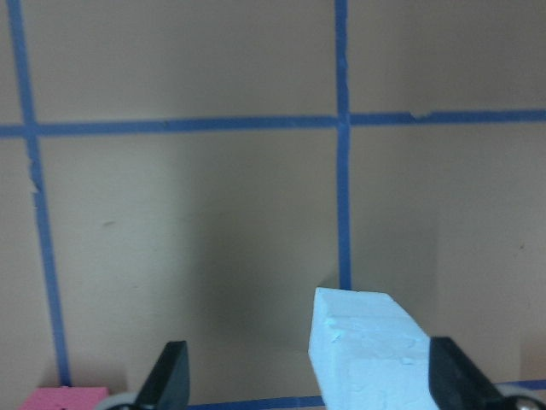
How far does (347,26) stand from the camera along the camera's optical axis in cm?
30.1

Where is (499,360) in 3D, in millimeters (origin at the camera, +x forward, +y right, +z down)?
(348, 198, 136)

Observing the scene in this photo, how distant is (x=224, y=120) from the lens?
30.5 centimetres

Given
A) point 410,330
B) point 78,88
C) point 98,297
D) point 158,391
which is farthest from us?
point 98,297

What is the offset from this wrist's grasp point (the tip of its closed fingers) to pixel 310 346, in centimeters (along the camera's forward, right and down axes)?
(17.1, 1.7, 5.9)

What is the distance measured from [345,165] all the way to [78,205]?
0.694ft

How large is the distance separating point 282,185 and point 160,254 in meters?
0.11

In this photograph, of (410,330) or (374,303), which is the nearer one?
(410,330)

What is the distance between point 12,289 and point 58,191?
88mm

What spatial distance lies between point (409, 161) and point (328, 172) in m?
0.07

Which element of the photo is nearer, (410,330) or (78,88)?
(410,330)

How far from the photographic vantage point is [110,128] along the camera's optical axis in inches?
11.86

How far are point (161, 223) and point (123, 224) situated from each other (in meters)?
0.03

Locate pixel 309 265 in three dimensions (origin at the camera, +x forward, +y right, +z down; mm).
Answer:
(325, 28, 48)

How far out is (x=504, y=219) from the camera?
0.33 meters

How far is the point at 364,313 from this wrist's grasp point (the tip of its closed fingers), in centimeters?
13.6

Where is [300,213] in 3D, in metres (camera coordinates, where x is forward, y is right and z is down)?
(0.319, 0.020, 0.005)

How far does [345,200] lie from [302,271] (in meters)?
0.07

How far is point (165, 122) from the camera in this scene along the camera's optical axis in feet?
0.99

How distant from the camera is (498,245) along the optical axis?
33.2 centimetres

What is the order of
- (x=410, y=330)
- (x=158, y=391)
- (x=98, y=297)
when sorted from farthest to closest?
(x=98, y=297) > (x=410, y=330) > (x=158, y=391)

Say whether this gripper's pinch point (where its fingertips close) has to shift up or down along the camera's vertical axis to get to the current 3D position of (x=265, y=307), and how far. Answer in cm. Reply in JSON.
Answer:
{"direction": "down", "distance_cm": 2.6}

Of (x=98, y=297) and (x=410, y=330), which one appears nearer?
(x=410, y=330)

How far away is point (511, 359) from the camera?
34.8cm

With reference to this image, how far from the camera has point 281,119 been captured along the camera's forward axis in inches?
12.11

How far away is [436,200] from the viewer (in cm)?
32.4

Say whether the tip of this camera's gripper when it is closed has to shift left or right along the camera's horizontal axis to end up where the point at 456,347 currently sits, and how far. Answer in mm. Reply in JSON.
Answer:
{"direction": "right", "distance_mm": 50}
